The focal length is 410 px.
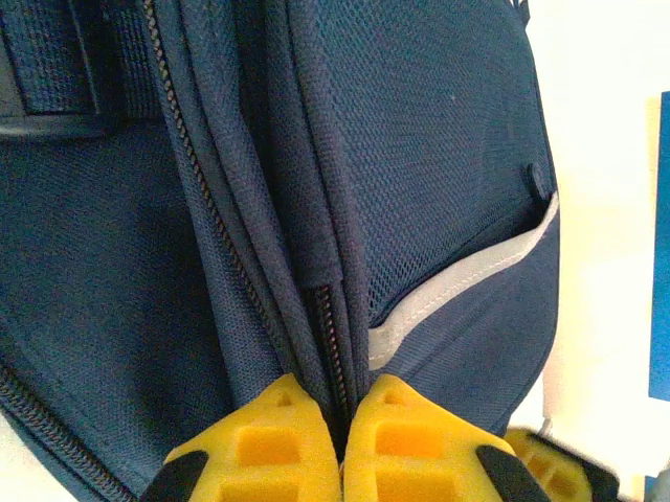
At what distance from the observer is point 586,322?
62.1 cm

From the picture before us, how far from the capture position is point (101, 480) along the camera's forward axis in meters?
0.127

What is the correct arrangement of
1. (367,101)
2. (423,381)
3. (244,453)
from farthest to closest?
1. (423,381)
2. (367,101)
3. (244,453)

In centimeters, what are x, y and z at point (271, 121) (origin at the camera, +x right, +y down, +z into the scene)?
(-1.3, -2.5, 8.1)

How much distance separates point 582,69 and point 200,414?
639 millimetres

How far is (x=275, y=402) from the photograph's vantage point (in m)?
0.081

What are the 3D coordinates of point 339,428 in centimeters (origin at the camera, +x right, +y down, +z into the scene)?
(0.1, 3.0, 7.0)

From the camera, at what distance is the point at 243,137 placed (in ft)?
0.257

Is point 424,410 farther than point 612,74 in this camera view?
No

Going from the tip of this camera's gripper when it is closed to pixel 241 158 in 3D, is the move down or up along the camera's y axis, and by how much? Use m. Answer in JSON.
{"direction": "up", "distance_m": 0.052}

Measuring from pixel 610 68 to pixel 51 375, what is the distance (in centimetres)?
66.9

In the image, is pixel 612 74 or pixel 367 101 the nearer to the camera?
pixel 367 101

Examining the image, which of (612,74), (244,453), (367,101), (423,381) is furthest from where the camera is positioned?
(612,74)

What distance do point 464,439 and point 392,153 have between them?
0.081 meters

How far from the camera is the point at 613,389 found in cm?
61.9

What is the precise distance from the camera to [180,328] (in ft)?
0.453

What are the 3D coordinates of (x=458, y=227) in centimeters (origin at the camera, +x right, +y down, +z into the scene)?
(4.7, -0.9, 15.9)

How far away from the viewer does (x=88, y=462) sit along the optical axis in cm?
12.4

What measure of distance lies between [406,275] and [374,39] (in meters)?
0.069

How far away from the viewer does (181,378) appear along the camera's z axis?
0.138m

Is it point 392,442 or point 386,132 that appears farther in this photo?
point 386,132

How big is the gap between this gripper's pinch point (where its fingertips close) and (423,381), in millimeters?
65

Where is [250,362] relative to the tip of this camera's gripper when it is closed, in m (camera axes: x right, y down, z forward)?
(-0.022, -0.008, 0.003)

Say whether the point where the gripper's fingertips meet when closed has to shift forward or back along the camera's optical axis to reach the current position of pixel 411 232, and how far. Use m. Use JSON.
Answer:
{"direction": "forward", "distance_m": 0.036}

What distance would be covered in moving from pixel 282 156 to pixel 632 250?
2.105 ft

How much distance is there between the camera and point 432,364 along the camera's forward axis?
155mm
